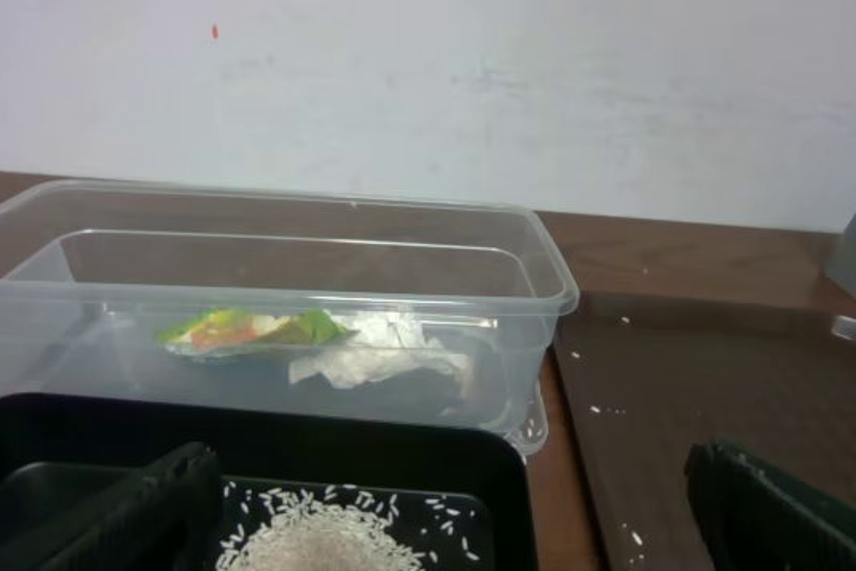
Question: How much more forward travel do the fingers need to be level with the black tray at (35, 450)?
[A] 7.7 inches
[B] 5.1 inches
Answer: [B]

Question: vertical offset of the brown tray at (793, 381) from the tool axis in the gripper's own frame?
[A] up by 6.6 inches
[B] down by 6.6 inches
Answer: [B]

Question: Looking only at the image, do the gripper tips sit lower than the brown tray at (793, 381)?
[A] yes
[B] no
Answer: [A]

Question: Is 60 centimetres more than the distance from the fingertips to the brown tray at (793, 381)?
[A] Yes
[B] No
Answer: [A]

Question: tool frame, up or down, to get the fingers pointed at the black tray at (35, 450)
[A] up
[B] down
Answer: [B]

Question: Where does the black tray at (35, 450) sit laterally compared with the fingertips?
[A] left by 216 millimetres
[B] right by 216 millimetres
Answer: [A]

